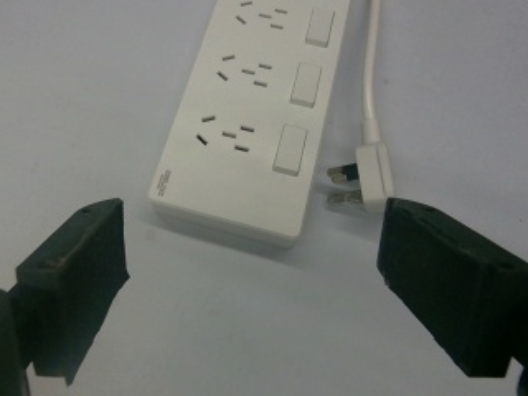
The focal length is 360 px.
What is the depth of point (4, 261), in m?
0.212
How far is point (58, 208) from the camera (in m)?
0.221
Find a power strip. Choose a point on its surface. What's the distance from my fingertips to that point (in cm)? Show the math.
Where the fingertips would meet: at (247, 218), depth ≈ 11.2 cm
Power strip: at (235, 172), depth ≈ 19.9 cm
Ahead = object depth − fingertip depth = 19.9 − 11.2 = 8.7 cm
Right of the fingertips ≈ 0.0 cm
Down from the fingertips ≈ -2.0 cm
Distance = √(ahead² + right² + down²) = √(8.7² + 0.0² + (-2.0)²) = 8.9 cm
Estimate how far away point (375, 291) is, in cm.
20.2
